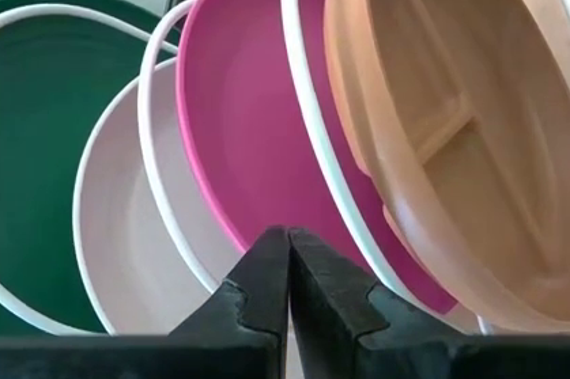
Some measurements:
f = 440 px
Sideways and up-down adjustment to point the claw at the large dark green plate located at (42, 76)? Answer in a sentence.

Depth aside, aligning with the large dark green plate needs a move of 0.119 m left and 0.021 m up.

By how much should the gripper move forward to bring its tips level with the large dark green plate? Answer in a sentence.

For the fingertips to be even with the large dark green plate, the arm must advance 0.139 m.

